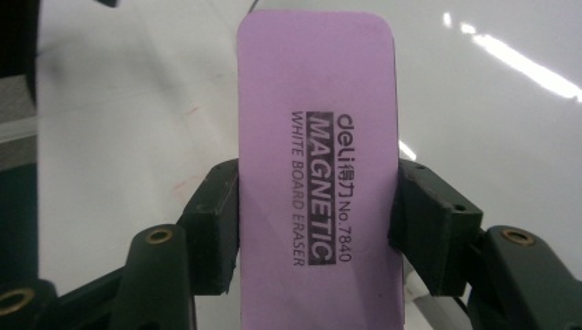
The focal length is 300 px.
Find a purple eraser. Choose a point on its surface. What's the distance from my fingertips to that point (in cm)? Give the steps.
Where the fingertips would meet: pixel (314, 182), depth ≈ 11.2 cm
Purple eraser: pixel (321, 271), depth ≈ 9.2 cm
Ahead = object depth − fingertip depth = 9.2 − 11.2 = -2.0 cm
Right of the fingertips ≈ 0.1 cm
Down from the fingertips ≈ 2.6 cm
Distance = √(ahead² + right² + down²) = √((-2.0)² + 0.1² + 2.6²) = 3.3 cm
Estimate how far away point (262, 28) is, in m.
0.09
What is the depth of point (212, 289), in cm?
7.3
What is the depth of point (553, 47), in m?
0.37
